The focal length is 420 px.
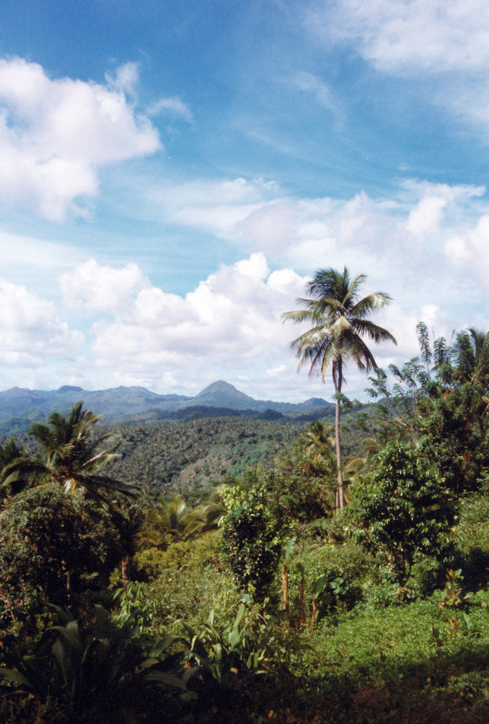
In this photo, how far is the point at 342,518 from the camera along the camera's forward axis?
8855mm

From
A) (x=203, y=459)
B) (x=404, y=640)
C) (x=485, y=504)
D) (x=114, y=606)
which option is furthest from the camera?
(x=203, y=459)

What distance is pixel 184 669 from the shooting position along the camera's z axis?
4.85 metres

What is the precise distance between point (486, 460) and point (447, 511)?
9.70m

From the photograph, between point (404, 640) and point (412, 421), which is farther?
point (412, 421)

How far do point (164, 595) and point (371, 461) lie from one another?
547 centimetres

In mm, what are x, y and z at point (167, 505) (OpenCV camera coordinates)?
(-3923, 7375, 21097)

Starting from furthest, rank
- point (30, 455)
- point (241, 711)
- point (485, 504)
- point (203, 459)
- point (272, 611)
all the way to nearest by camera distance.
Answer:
point (203, 459), point (30, 455), point (485, 504), point (272, 611), point (241, 711)

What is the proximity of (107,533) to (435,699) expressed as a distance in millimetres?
8344

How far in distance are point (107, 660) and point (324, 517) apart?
1393cm

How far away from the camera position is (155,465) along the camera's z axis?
217 feet

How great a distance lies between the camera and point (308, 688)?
465 cm

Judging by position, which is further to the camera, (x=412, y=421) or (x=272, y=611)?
(x=412, y=421)

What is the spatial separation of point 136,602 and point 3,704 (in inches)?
210

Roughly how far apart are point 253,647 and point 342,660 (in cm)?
120

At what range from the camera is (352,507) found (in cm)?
829

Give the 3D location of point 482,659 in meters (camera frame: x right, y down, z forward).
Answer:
(3.01, 3.77, 5.24)

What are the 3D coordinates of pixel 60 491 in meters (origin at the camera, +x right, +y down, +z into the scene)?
(-3.66, 2.61, 8.21)

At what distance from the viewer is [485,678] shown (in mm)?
4465

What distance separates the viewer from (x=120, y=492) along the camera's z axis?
16.7m

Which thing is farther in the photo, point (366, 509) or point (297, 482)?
point (297, 482)

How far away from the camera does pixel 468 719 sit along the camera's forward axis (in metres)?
3.71

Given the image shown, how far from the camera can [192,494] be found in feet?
121
